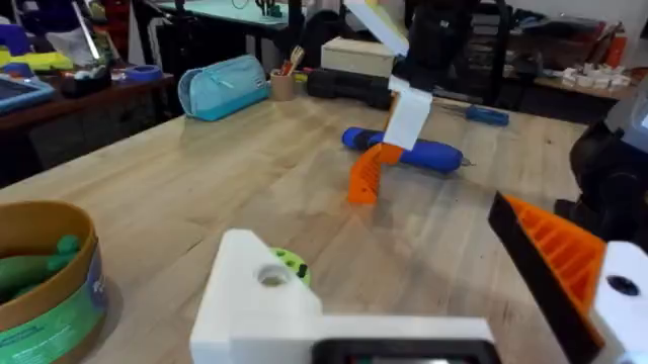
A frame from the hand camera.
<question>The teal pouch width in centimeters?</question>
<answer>10.3</answer>
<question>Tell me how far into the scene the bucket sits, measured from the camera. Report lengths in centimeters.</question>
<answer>27.5</answer>
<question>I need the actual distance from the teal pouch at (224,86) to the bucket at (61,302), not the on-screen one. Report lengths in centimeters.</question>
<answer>57.4</answer>
